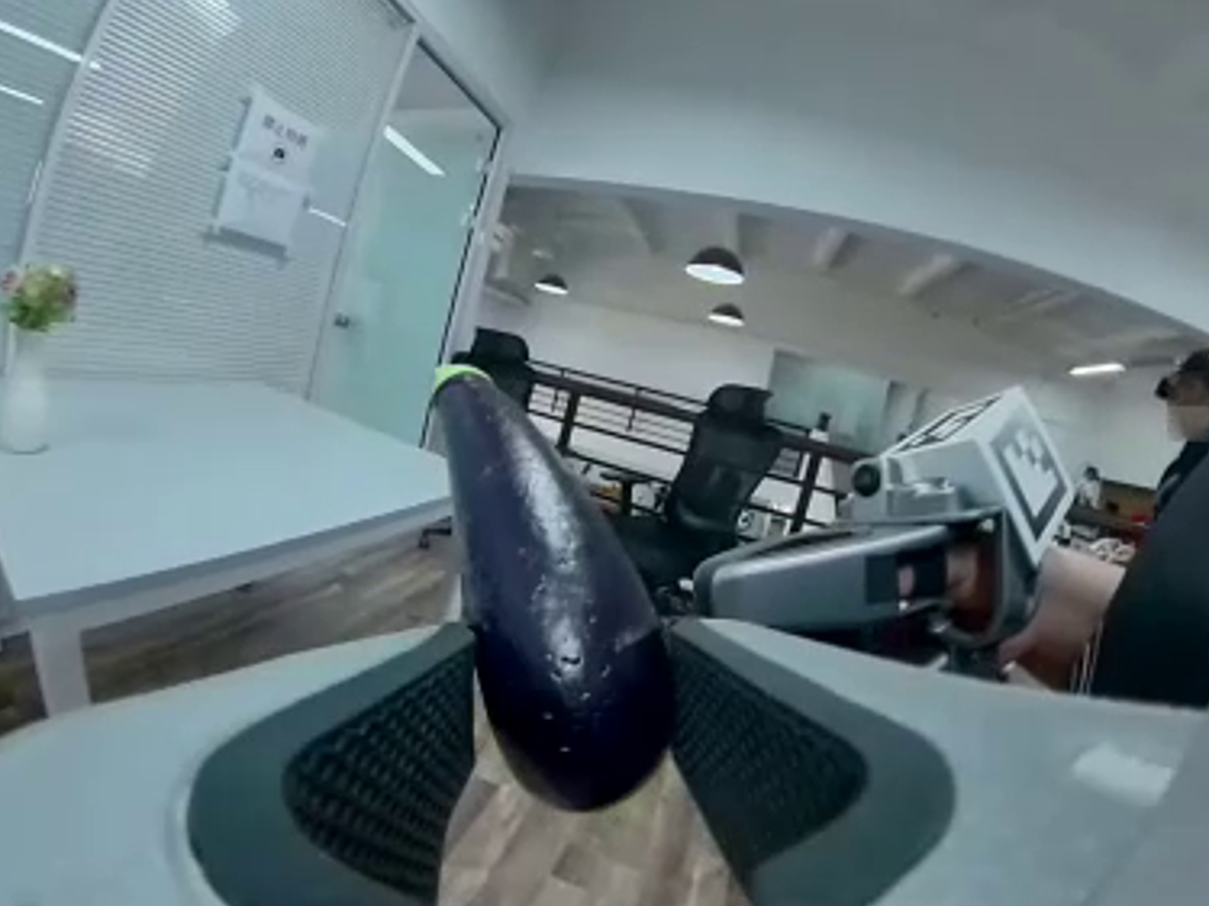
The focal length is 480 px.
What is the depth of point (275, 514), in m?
0.685
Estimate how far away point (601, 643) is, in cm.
9.1
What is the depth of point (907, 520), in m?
0.208
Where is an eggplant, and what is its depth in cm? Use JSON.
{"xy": [546, 594], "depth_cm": 9.6}
